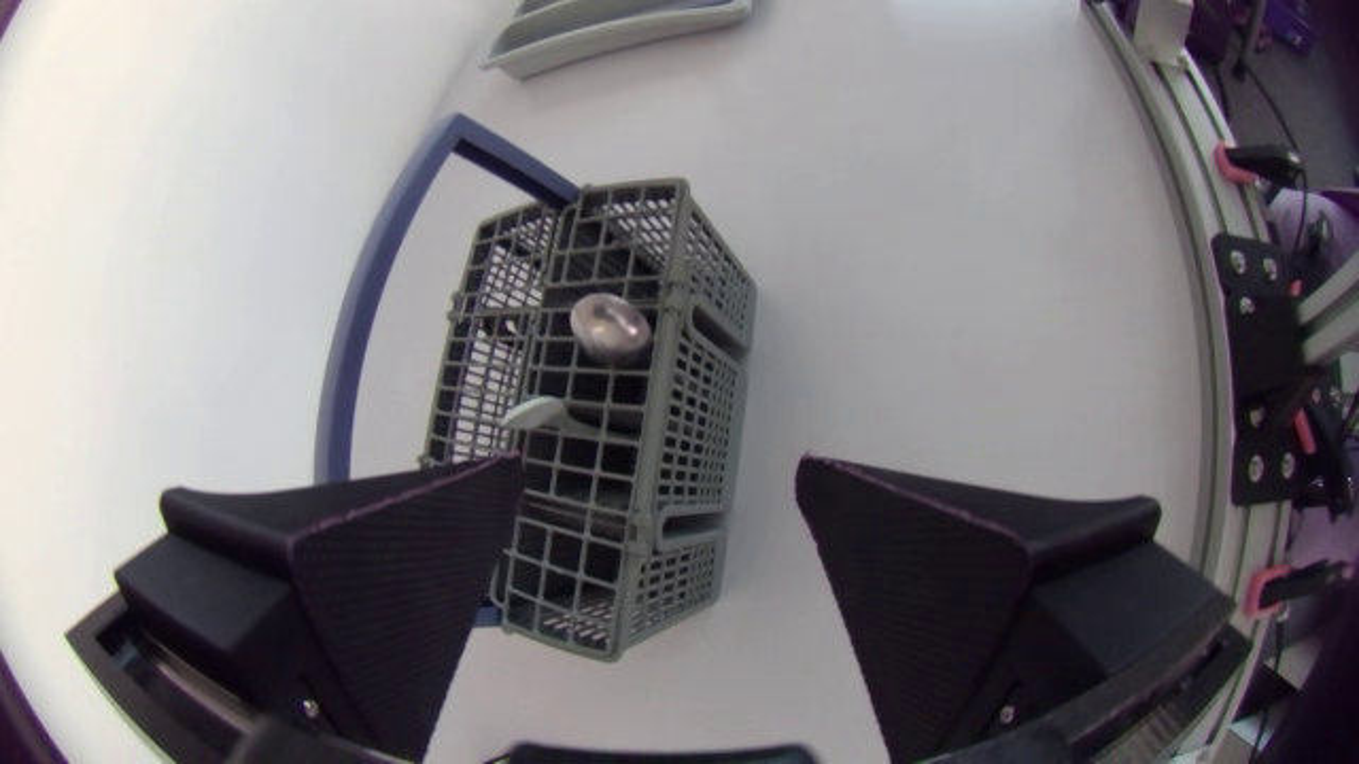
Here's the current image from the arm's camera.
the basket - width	0.18 meters
